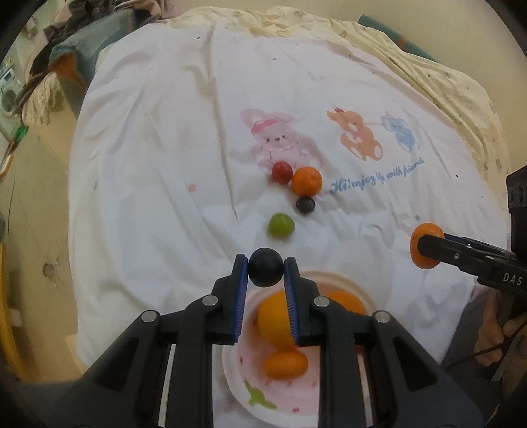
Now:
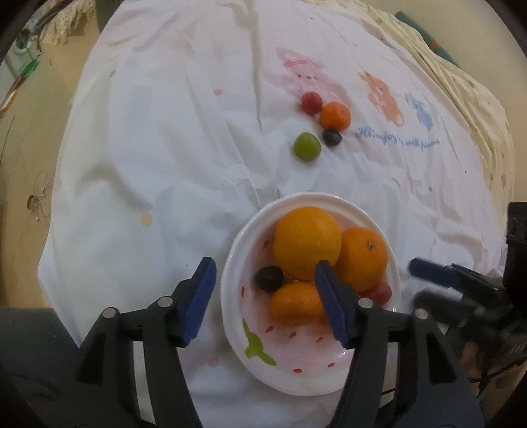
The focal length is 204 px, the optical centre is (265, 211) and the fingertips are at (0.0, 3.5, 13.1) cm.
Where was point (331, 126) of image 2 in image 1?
[303, 194]
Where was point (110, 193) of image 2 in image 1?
[125, 301]
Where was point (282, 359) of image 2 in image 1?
[281, 403]
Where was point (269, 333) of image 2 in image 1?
[268, 385]
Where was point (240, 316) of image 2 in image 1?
[241, 378]
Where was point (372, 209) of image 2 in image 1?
[354, 265]
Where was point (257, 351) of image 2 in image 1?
[259, 400]
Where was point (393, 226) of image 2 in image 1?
[377, 275]
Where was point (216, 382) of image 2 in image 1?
[230, 423]
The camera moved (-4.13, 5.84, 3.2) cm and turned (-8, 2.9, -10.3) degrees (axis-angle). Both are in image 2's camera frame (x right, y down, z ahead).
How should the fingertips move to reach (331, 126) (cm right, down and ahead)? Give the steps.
Same point in image 1: (303, 194)
Lens distortion: too large to triangulate
Depth ≈ 24.0 cm
Right of the camera ≈ 8.8 cm
Down from the camera ≈ -11.2 cm
Offset = (right, down, depth) − fingertips = (8.8, -11.2, 24.0) − (0.0, 3.5, 13.1) = (8.8, -14.7, 10.9) cm
Between the fingers? no
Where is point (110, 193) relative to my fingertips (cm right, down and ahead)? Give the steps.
Same point in image 1: (125, 301)
Lens distortion: too large to triangulate
Depth ≈ 12.9 cm
Right of the camera ≈ -12.5 cm
Down from the camera ≈ -1.5 cm
Offset = (right, down, depth) − fingertips = (-12.5, -1.5, 12.9) − (0.0, 3.5, 13.1) = (-12.5, -5.0, -0.2) cm
Between the fingers? no
